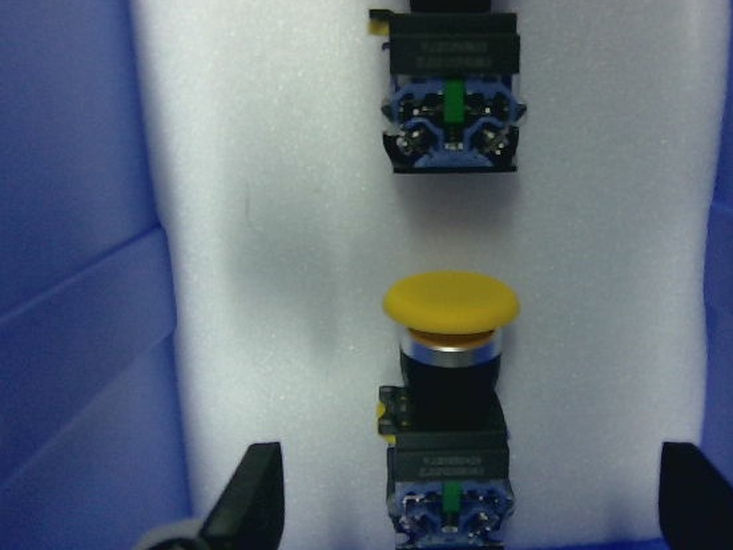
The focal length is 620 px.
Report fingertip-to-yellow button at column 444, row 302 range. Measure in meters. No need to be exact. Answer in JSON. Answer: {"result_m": 0.04}
